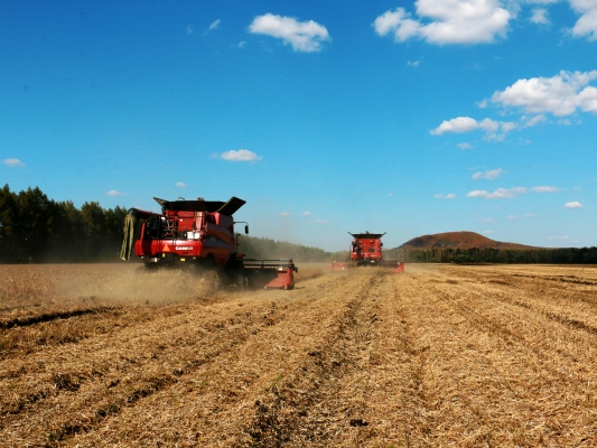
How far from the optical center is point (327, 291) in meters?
18.0

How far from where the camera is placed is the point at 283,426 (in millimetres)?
4469

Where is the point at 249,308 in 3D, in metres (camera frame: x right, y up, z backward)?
(-1.24, -2.14, -12.37)

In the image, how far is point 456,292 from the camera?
16932 mm

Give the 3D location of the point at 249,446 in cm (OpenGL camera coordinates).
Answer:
(-40, -179, -393)

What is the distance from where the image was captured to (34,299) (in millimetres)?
13864

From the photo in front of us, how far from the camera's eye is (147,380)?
19.0ft

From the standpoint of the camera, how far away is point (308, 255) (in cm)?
7879

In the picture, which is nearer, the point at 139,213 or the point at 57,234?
the point at 139,213

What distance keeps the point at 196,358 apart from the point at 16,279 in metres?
13.5

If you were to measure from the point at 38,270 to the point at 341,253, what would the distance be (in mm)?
48722

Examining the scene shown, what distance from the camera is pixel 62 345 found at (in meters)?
7.76

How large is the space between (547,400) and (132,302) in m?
11.1

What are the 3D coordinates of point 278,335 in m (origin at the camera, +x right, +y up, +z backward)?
(-0.36, -2.00, -8.76)

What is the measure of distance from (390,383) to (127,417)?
3.00m

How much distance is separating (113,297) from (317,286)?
889cm

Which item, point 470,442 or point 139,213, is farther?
point 139,213

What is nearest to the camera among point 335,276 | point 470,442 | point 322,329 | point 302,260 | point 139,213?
point 470,442

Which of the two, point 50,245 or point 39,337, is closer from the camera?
point 39,337

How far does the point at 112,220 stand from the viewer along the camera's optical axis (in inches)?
2579

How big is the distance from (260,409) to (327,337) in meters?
3.91

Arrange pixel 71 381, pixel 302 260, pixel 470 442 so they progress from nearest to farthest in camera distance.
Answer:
pixel 470 442, pixel 71 381, pixel 302 260

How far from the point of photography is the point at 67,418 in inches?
177
